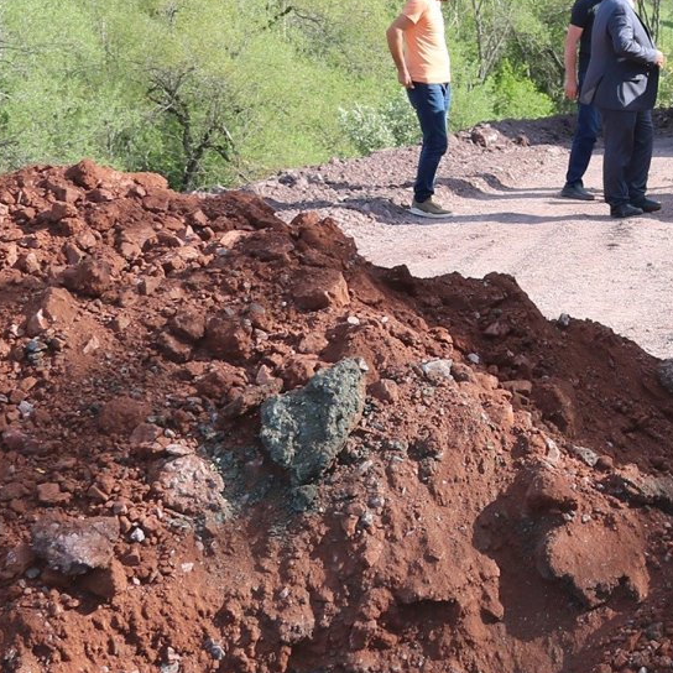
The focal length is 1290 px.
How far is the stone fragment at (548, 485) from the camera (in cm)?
407.0
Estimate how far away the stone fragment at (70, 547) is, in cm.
379.7
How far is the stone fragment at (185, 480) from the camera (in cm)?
406.6
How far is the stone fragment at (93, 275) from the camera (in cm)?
500.8
